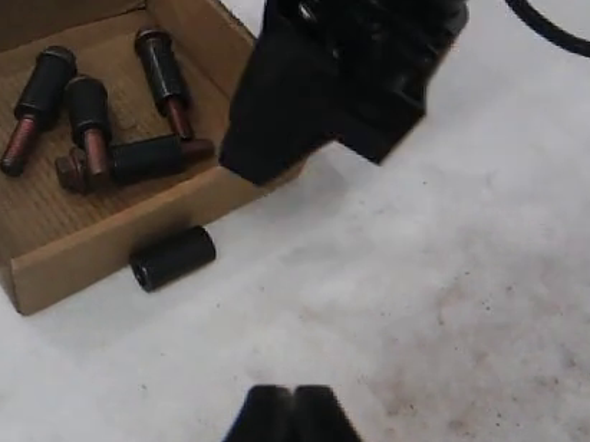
How far is pixel <566, 399> located from the brown cardboard box located at <75, 263>? -> about 21.7cm
Tell me how far into the scene the brown cardboard box located at <75, 263> sits, measured from the camera. -> about 27.8cm
Which sits further from the lens, pixel <566, 164> or pixel <584, 426>? -> pixel <566, 164>
Let me know whether pixel <326, 167> is farther from the camera than 30cm. Yes or no? -> yes
What is the depth value of pixel <52, 207>? -> about 32.0cm
